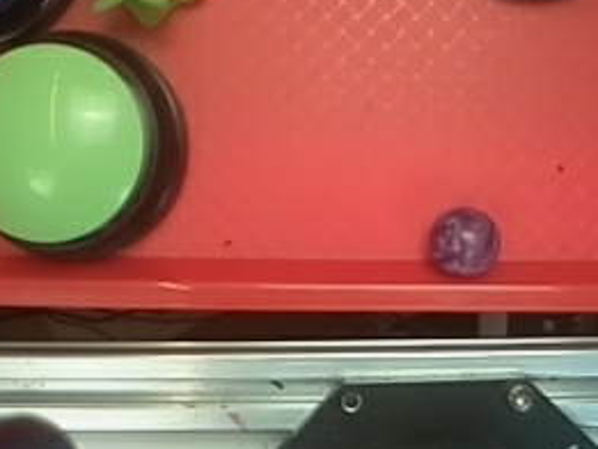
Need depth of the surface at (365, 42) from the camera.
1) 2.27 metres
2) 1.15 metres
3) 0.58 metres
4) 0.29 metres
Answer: 4
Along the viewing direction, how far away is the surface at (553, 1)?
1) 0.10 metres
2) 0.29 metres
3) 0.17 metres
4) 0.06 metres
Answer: 2
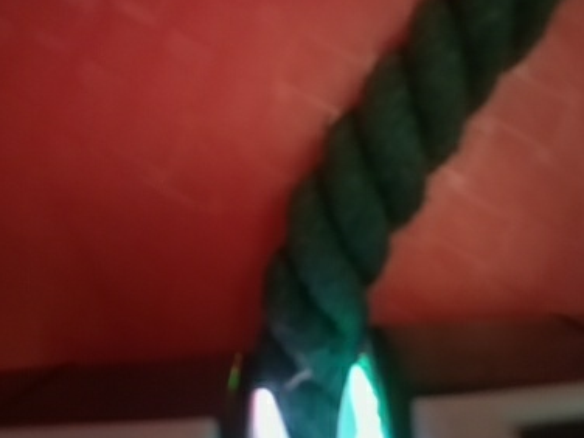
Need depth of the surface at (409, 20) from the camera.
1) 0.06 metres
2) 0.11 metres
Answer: 1
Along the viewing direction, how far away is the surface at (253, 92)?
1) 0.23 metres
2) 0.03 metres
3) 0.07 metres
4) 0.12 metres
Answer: 3
